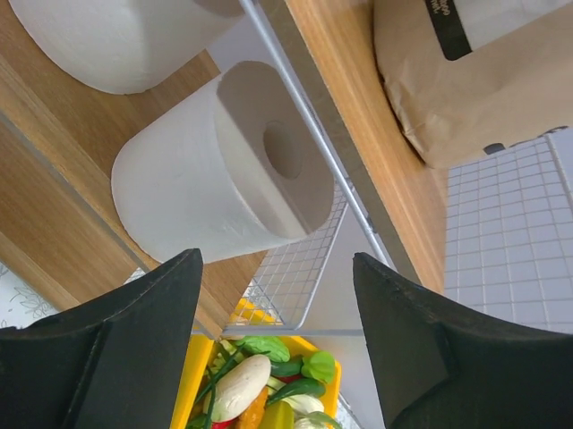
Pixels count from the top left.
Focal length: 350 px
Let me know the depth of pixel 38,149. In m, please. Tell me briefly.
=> 0.195 metres from the camera.
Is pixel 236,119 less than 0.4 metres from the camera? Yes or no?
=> yes
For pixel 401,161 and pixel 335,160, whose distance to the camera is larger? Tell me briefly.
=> My answer is pixel 401,161.
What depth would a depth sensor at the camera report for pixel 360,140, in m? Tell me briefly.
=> 0.138 metres from the camera.
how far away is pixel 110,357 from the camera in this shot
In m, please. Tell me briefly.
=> 0.072 metres from the camera.
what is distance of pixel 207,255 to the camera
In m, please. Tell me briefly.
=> It's roughly 0.221 metres from the lens.
